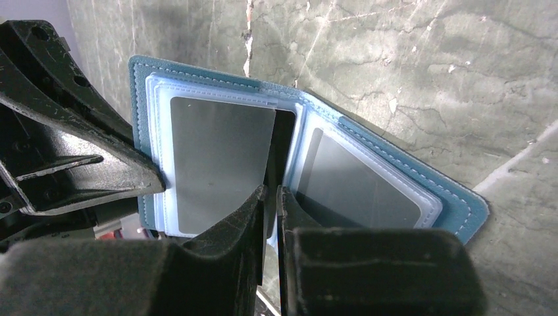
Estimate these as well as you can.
Depth of the spot at column 244, row 199 from the viewer, in cm? Answer: 15.1
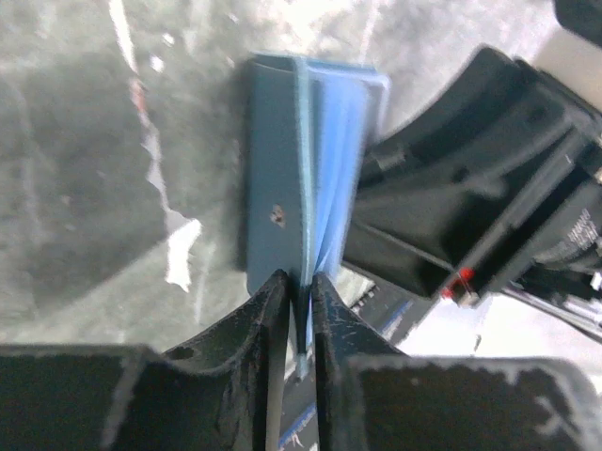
Depth of the spot at column 529, row 51 from the viewer, in cm? Answer: 45.2
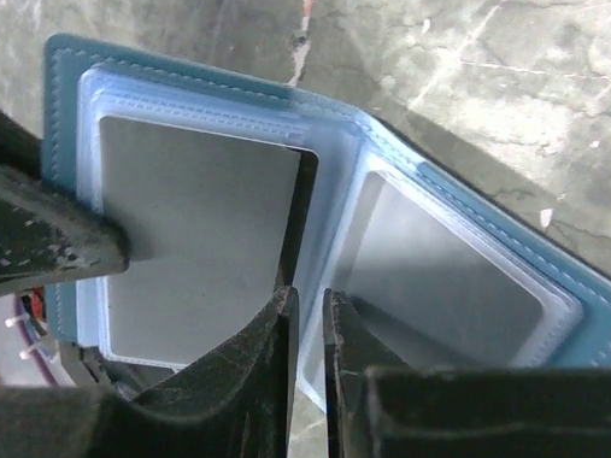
Depth of the spot at column 201, row 10 from the viewer, in cm? Answer: 18.3
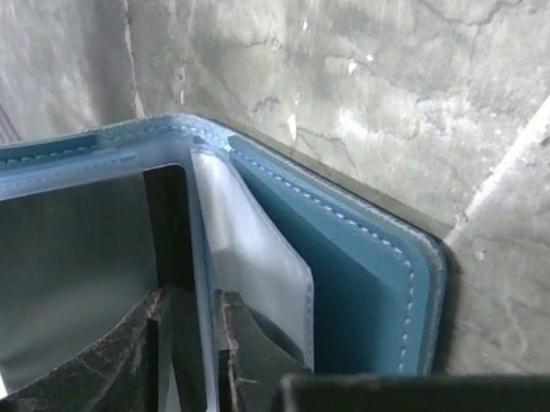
Depth of the spot at column 140, row 47 from the viewer, in cm? Answer: 16.2
